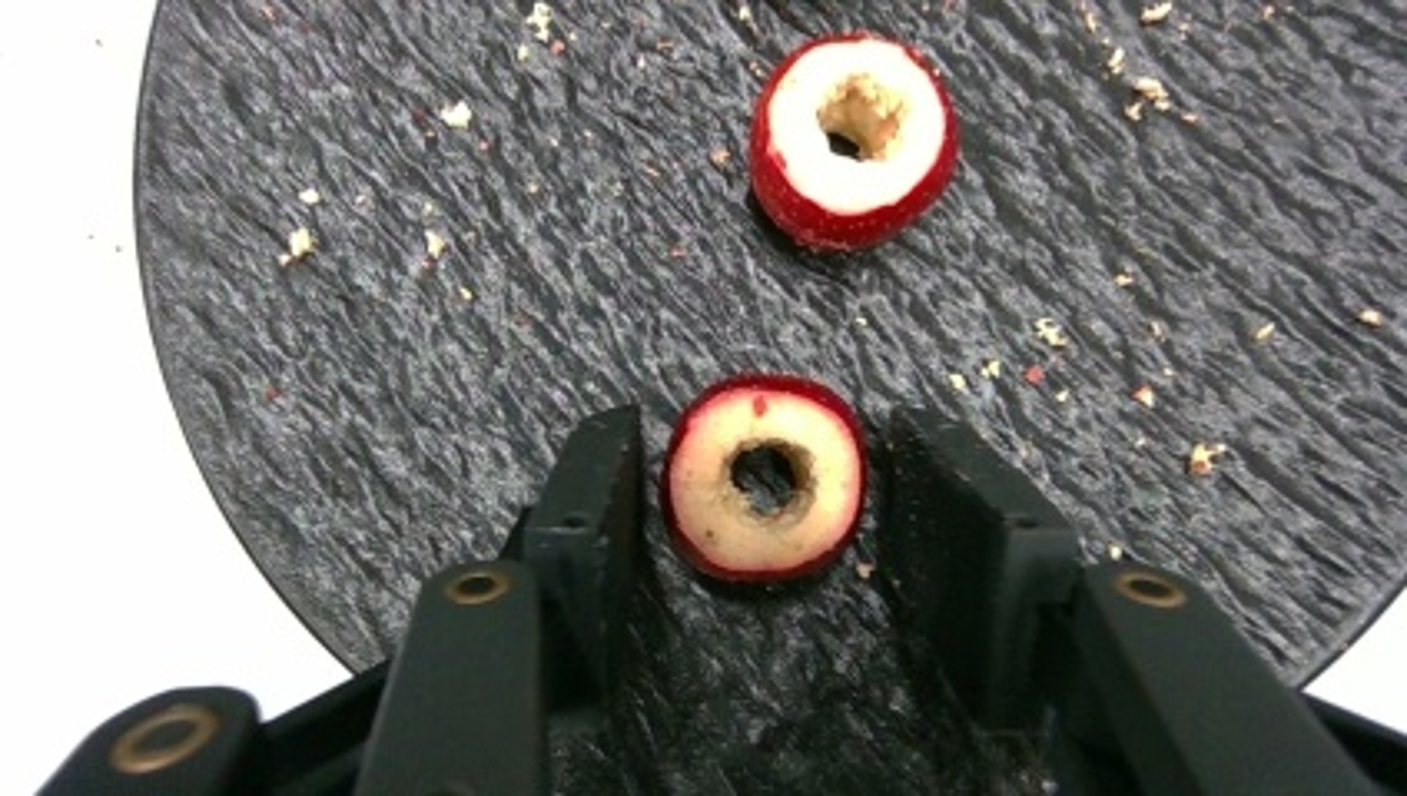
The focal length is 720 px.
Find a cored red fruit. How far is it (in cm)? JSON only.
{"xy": [764, 465], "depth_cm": 11.5}
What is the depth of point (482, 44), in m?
0.12
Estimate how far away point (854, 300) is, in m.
0.12
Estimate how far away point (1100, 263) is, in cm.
11.4
